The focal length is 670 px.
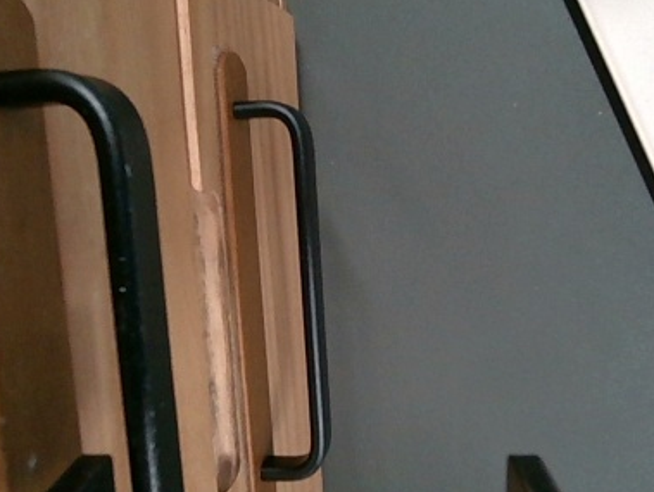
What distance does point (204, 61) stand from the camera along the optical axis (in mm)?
259

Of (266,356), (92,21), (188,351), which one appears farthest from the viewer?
(266,356)

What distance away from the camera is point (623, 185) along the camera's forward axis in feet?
1.22

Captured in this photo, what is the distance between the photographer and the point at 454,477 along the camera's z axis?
422 millimetres

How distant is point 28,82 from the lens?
0.450 feet

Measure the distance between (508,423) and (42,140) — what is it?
1.110ft

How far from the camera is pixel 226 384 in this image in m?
0.27

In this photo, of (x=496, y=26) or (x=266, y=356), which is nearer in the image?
(x=266, y=356)

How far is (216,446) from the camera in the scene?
265 mm

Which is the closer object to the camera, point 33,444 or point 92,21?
point 33,444

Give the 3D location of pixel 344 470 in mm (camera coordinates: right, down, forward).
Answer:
(12, 148, 439)

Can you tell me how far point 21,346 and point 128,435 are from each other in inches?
1.19

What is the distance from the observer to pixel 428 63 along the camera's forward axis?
387mm

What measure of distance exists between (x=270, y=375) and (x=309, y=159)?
4.03 inches

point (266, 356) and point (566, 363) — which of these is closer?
point (266, 356)

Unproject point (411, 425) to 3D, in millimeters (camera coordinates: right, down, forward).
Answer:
(54, 114, 423)

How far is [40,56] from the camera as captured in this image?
16.0 centimetres

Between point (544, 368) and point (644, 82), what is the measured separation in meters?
0.17

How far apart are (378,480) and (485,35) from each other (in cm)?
28.6

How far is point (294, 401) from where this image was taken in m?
0.34

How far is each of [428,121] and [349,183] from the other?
0.199 ft

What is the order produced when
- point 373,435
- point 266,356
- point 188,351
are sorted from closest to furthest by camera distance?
point 188,351, point 266,356, point 373,435

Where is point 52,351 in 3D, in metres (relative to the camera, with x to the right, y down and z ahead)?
(-0.064, 0.025, 0.156)
